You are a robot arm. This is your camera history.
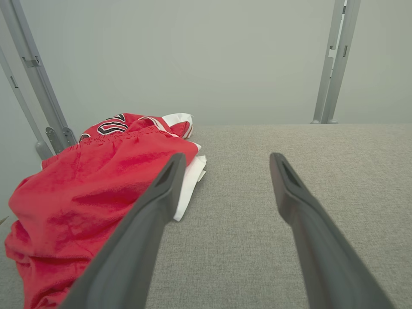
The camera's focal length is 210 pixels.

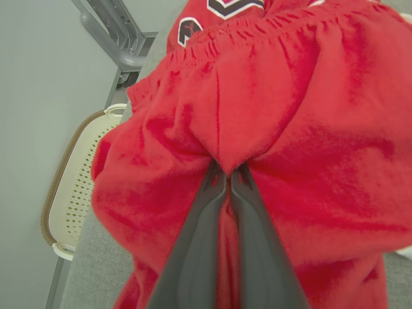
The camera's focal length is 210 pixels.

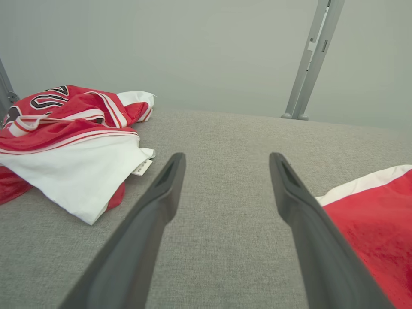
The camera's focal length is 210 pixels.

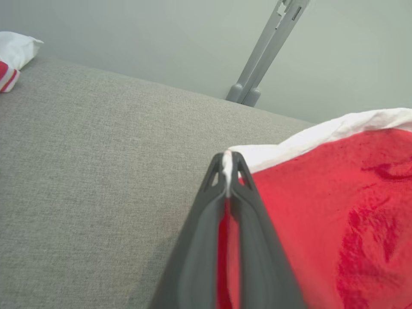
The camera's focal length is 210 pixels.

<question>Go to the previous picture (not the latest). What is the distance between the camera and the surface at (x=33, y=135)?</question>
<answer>24.2 centimeters or so.</answer>
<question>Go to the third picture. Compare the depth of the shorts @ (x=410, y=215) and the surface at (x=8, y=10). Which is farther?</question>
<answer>It's the surface at (x=8, y=10).</answer>
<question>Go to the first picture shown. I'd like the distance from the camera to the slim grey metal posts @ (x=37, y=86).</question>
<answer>Roughly 74.4 centimeters.</answer>
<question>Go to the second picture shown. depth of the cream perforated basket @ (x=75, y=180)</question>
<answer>The depth is 48.3 centimeters.</answer>
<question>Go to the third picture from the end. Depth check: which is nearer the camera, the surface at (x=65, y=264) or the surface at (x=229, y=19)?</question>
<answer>It's the surface at (x=229, y=19).</answer>
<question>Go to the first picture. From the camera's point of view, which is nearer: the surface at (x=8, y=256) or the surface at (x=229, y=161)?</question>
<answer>The surface at (x=8, y=256) is closest.</answer>
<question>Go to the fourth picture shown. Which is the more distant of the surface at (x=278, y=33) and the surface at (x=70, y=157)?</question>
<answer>The farther one is the surface at (x=278, y=33).</answer>
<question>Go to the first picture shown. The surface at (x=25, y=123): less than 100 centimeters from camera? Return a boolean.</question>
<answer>True</answer>
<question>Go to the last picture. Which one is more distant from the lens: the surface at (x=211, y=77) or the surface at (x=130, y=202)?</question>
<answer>The surface at (x=211, y=77), I'd say.</answer>
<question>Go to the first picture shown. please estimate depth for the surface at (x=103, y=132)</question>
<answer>Depth: 35.0 centimeters.</answer>
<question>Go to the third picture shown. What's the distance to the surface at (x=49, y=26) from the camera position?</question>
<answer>Maybe 60.7 centimeters.</answer>
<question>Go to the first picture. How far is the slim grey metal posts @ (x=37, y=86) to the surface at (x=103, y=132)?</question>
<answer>I get 61.1 centimeters.</answer>
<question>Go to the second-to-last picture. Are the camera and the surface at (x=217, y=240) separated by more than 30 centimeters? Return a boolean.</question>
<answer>False</answer>
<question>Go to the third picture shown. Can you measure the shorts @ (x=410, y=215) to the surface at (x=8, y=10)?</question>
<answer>Around 98.0 centimeters.</answer>
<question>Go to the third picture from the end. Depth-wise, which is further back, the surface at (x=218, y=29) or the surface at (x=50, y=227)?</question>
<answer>The surface at (x=50, y=227) is deeper.</answer>
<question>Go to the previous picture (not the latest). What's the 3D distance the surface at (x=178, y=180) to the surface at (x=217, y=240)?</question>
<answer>Roughly 13.5 centimeters.</answer>
